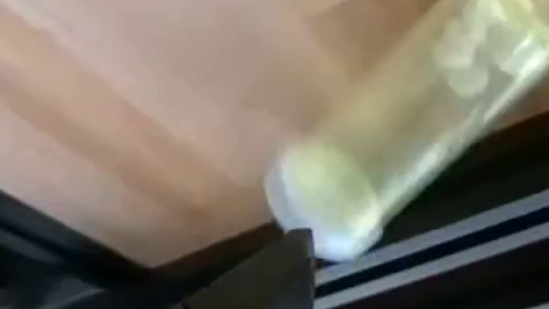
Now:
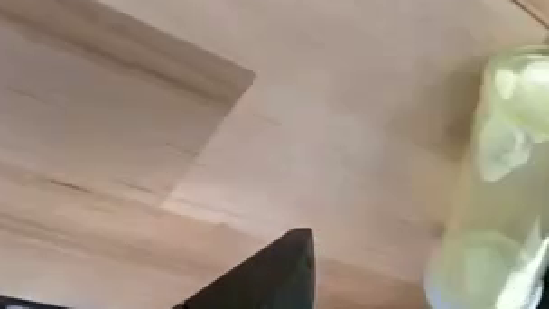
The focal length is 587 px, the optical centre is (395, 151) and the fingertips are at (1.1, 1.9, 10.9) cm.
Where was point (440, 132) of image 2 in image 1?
[325, 7]
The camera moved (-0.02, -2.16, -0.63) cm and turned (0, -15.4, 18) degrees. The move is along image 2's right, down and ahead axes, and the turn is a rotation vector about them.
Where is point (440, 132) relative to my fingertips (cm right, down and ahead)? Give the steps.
In image 1: (325, 7)
Lens distortion: small
Corrected for the turn = (325, 7) rotated by (0, 15.4, -18) degrees = (440, 12)
Shift in y = 12 − 132 = -120 px
Pixels from centre = 12 − 151 = -139 px
Depth = (focal length × move down − pixels from centre × move ahead) / shift = (587 × (-2.16) − (-139) × (-0.63)) / (-120) = (-1267.92 − 87.57) / (-120) = -1355.49 / (-120) = 11.3 cm
Right of the camera = (x − centre x) × depth / focal length = (440 − 395) × 11.3 / 587 = 0.9 cm
Down from the camera = (y − centre y) × depth / focal length = (132 − 151) × 11.3 / 587 = -0.4 cm
From the fingertips = (right, down, depth) − fingertips = (0.9, -0.4, 11.3) − (1.1, 1.9, 10.9) = (-0.2, -2.3, 0.4) cm
Between the fingers? no
